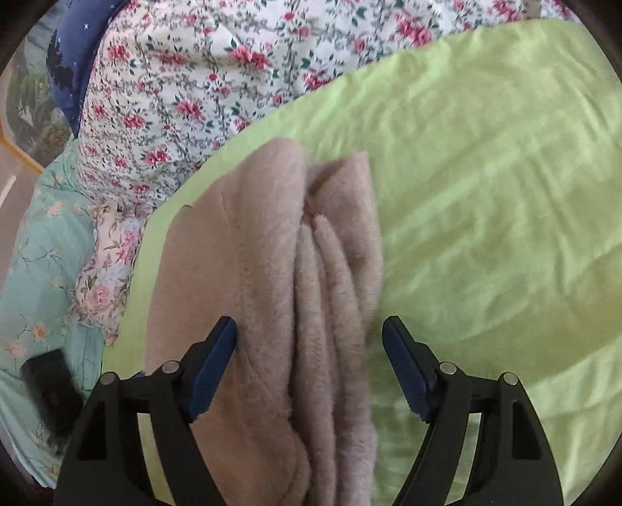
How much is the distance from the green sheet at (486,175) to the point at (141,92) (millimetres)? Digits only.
443
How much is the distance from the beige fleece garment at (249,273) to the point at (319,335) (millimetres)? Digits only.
46
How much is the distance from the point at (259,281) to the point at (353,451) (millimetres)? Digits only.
95
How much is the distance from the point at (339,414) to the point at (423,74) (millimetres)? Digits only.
265
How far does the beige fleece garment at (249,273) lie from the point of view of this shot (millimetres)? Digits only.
118
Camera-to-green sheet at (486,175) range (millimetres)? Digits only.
101
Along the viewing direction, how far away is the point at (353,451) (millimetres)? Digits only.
82
